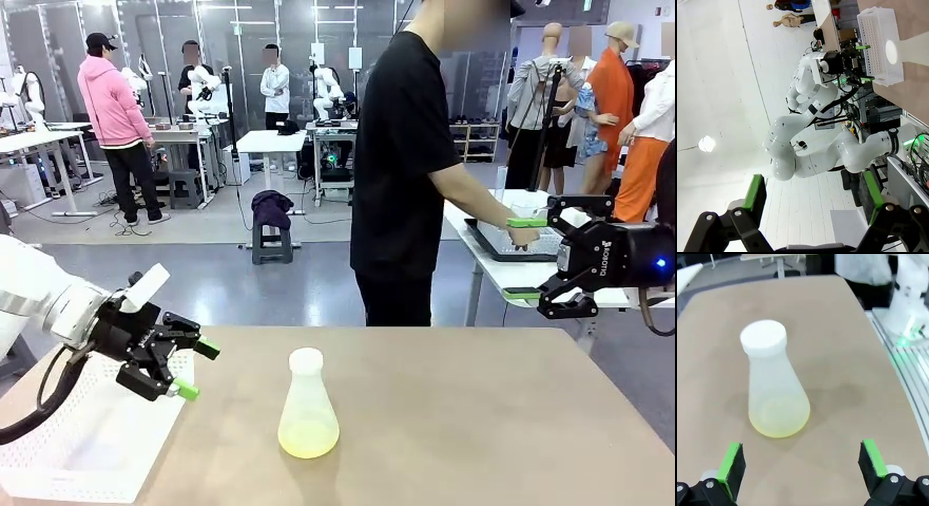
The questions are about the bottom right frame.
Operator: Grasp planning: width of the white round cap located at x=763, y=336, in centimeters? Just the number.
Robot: 5.0
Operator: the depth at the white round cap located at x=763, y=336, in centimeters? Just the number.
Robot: 22.2
